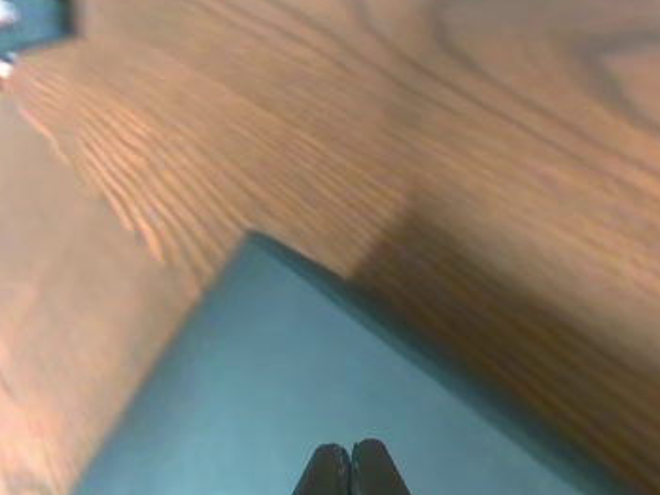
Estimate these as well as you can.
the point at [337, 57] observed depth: 0.429 meters.
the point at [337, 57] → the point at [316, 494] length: 0.389 meters.
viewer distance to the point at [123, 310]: 0.478 meters.
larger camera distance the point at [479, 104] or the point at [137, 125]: The point at [137, 125].
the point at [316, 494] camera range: 0.076 meters.
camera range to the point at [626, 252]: 0.271 meters.
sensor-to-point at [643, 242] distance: 0.267 meters.
